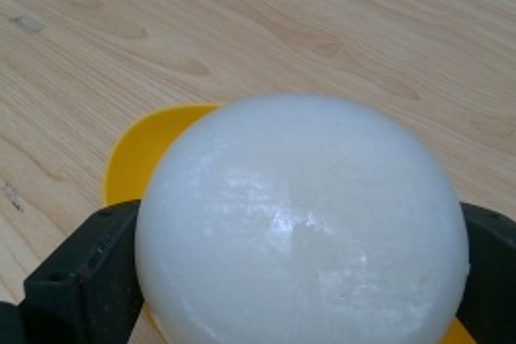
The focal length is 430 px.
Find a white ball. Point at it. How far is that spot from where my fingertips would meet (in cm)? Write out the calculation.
Where the fingertips would meet: pixel (290, 237), depth ≈ 11.2 cm
White ball: pixel (301, 237), depth ≈ 7.2 cm
Ahead = object depth − fingertip depth = 7.2 − 11.2 = -4.0 cm
Right of the fingertips ≈ -0.1 cm
Down from the fingertips ≈ -0.2 cm
Total distance = √(ahead² + right² + down²) = √((-4.0)² + (-0.1)² + (-0.2)²) = 4.0 cm
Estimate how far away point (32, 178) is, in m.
0.193
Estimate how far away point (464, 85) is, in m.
0.226
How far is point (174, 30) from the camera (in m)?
0.249
